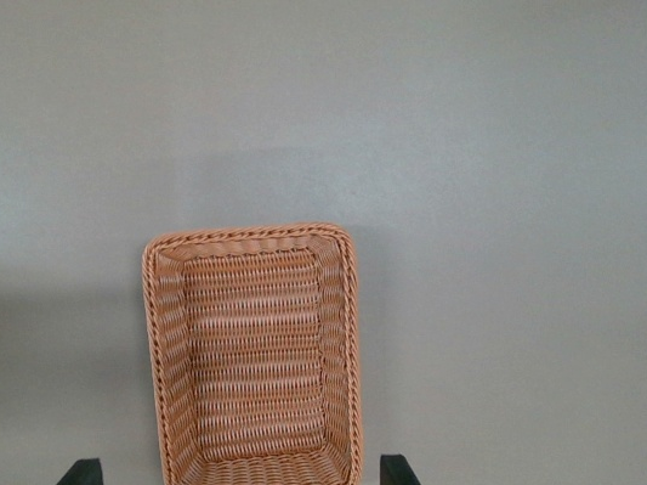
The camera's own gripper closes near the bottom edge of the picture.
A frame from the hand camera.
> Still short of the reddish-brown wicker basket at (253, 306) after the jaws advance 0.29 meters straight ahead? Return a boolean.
True
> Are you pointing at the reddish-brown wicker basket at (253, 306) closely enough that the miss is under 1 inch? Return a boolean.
True
